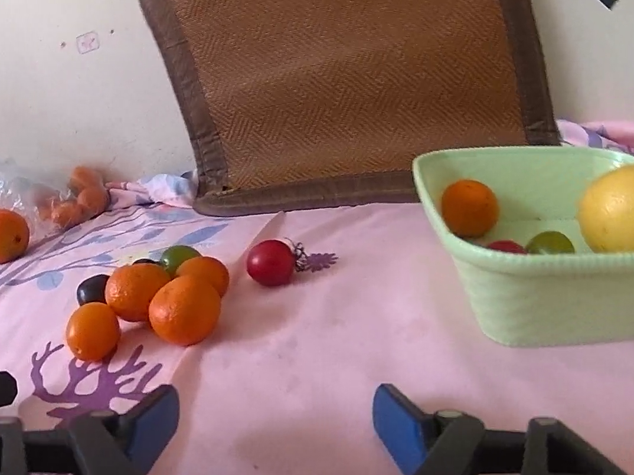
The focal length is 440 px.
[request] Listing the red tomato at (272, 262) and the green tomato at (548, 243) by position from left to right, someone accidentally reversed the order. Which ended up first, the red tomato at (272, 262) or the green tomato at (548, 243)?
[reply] the green tomato
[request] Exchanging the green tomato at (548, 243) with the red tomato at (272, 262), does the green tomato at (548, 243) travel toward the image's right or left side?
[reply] left
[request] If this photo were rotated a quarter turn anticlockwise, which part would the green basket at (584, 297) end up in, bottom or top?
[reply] top
